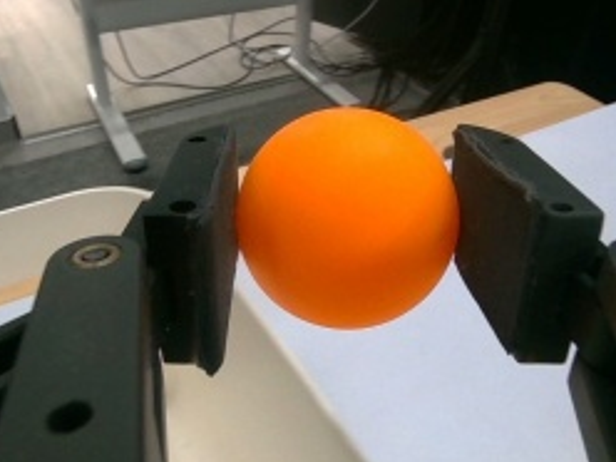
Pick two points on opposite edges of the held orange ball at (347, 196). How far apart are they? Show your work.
Actual span ≈ 4.7 cm
Edges: (347, 108), (347, 329)
Span in pixels = 329 - 108 = 221 px
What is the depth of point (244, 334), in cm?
19.6
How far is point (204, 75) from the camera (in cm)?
212.8
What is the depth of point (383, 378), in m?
0.336
